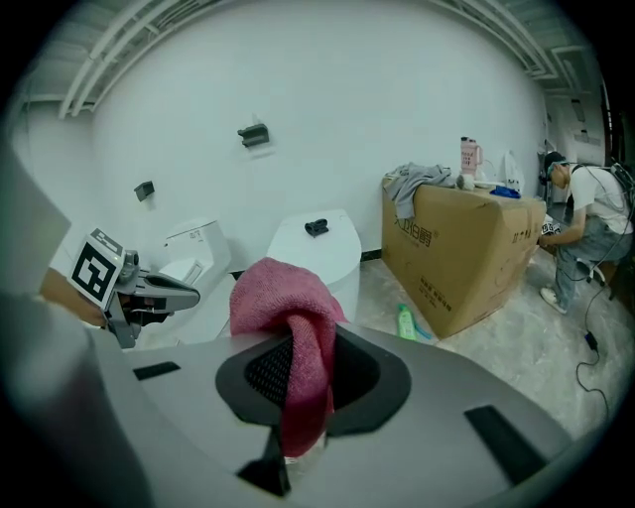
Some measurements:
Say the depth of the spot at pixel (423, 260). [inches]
26

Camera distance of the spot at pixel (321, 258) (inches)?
19

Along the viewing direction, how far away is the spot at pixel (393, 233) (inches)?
36

